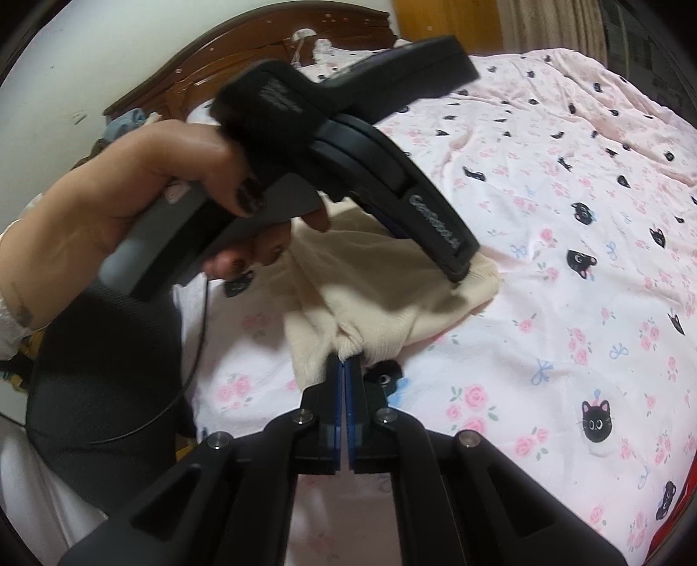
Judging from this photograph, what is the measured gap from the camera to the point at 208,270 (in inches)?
4.74

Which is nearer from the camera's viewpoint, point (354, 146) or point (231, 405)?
point (354, 146)

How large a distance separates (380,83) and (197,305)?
0.23 m

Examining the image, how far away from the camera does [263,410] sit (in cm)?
14.6

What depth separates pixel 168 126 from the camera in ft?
0.24

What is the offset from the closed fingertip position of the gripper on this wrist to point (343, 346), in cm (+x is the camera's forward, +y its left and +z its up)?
(0.4, 0.0, 1.0)

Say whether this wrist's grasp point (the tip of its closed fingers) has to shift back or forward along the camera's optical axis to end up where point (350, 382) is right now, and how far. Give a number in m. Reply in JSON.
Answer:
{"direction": "back", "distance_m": 0.020}

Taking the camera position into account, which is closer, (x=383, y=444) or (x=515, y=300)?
(x=383, y=444)

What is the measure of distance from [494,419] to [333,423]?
3.68 inches

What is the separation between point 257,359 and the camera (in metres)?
0.17

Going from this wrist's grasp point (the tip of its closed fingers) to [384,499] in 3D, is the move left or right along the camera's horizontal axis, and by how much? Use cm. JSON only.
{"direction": "right", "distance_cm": 2.0}

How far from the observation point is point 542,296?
146mm

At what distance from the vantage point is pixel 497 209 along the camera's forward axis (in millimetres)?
210

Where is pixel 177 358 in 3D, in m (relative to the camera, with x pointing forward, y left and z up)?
(0.192, 0.138, -0.055)

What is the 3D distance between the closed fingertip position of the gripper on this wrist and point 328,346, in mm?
14

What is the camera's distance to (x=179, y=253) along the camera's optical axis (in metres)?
0.11

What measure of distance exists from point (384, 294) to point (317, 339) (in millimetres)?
47

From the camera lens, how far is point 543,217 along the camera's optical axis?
0.622ft

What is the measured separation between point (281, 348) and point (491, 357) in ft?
0.42

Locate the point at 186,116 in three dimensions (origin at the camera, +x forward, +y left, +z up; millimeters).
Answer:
(961, 774, 882)

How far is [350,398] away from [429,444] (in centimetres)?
3.9

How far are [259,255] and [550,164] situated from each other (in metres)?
0.39

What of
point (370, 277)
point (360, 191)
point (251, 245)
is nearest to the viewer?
point (360, 191)

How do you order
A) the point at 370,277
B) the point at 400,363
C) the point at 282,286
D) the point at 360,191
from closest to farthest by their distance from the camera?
the point at 360,191 < the point at 400,363 < the point at 370,277 < the point at 282,286

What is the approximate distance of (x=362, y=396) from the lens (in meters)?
0.10

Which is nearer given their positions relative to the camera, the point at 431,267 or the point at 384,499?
the point at 384,499

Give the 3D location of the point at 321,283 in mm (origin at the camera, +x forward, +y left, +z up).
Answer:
(163, 12, 6)
